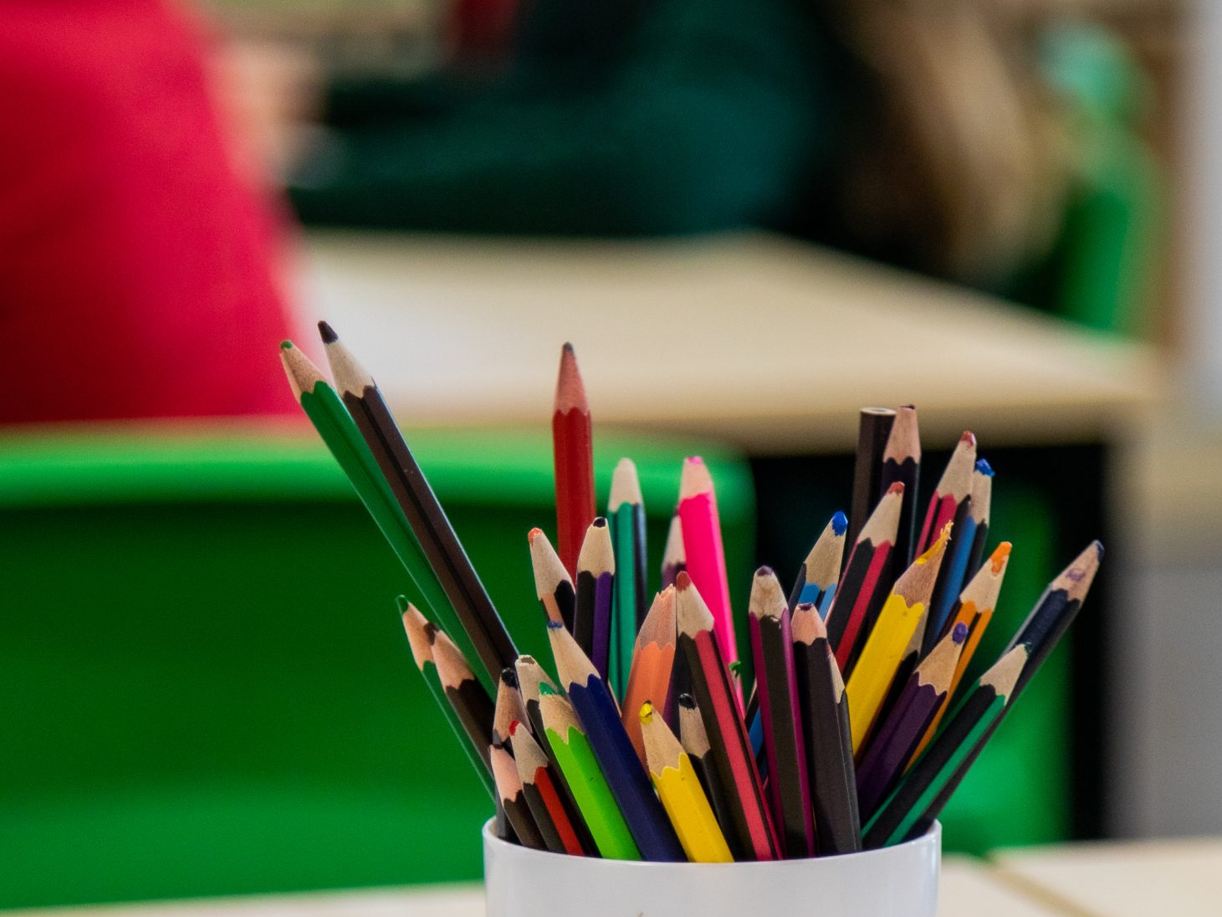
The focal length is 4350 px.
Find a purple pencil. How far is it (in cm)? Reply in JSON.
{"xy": [779, 714], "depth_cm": 90.2}
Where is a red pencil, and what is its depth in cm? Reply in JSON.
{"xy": [572, 462], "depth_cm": 95.8}
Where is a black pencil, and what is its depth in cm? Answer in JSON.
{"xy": [420, 509], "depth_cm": 93.3}
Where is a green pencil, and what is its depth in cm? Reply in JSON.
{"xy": [365, 479], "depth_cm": 93.6}
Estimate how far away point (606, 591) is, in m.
0.93
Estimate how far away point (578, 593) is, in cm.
93.4
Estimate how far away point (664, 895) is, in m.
0.92
